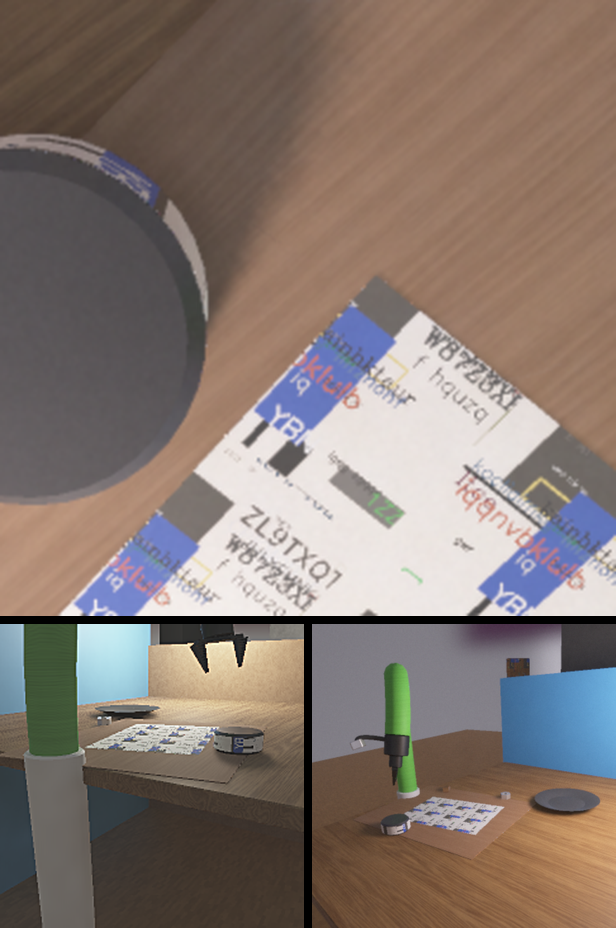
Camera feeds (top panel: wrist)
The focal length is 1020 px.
1. How far back from the lens is the can at (27, 319)? [inches]
8.6
2. How far does the camera sit from the spot at pixel (270, 232)? [inches]
10.0
3. Is the spot at pixel (246, 520) located more distant from the camera compared to the spot at pixel (177, 1)? Return a boolean.
true
4. I want to know how far the spot at pixel (555, 246) is from the camera. [inches]
10.3
5. Guess how far the spot at pixel (577, 364) is from the lens. [inches]
10.6
6. Calculate the distance from the can at (27, 319) to the spot at pixel (246, 520). [inches]
3.5
